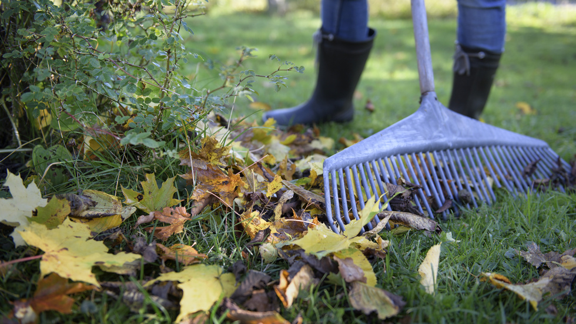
how much further is point [473, 127] than the decaying leaf at [75, 251] from the cam
A: 552 mm B: 390 mm C: 782 mm

B

Report the depth value at the orange autumn leaf at [55, 294].
A: 764 mm B: 546 mm

B

Is the brown dried leaf at [374, 300] set back farther from the camera than the rake head at [436, 166]?
A: Yes B: No

B

Camera-to-point [492, 142] range?
A: 1558 mm B: 999 mm

B

Which is farther away in this picture, point [328, 71] or point [265, 144]?
A: point [265, 144] B: point [328, 71]

B

